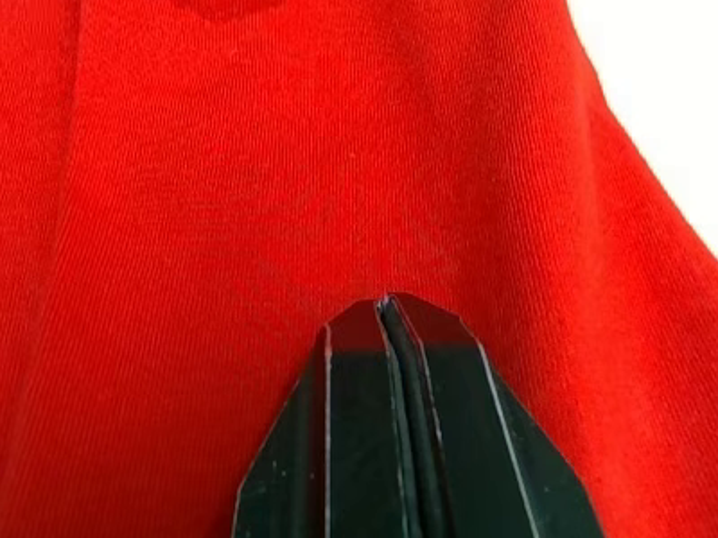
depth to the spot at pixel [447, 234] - 10 cm.
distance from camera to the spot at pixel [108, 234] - 10 cm.
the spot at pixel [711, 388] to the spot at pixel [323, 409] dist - 5 cm.
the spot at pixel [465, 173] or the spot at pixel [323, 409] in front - The spot at pixel [323, 409].
